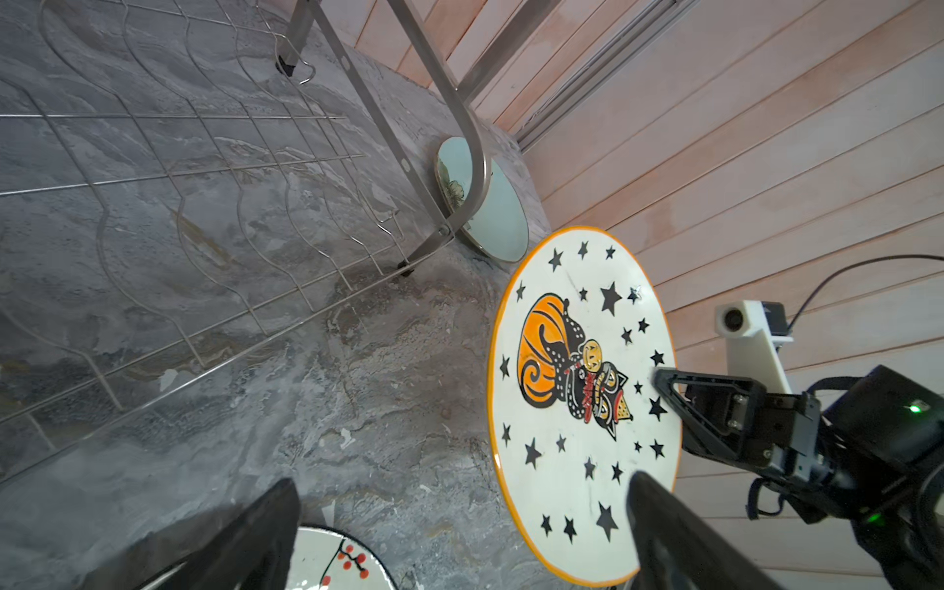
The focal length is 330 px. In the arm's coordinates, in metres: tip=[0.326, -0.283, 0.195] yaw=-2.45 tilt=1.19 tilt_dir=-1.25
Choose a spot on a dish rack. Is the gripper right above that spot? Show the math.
Dish rack: at (100, 218)
Where the gripper would land: (273, 512)
Gap right in the picture ~ -0.140 m
Gap up in the picture ~ 0.141 m
Picture right, in the arm's axes = (cos(yaw), sin(yaw)) = (cos(-2.45), sin(-2.45)) = (-0.770, -0.638)
Picture up, in the arm's axes = (-sin(yaw), cos(yaw)) = (0.638, -0.770)
Move = gap right * picture right + gap up * picture up = -0.140 * (-0.770, -0.638) + 0.141 * (0.638, -0.770) = (0.198, -0.019) m
Target = tip + move = (0.326, -0.283) + (0.198, -0.019) = (0.524, -0.302) m
Distance to move = sqrt(0.198**2 + (-0.019)**2) = 0.199 m
Lined up (within 0.02 m)? 0.199 >= 0.02, so no
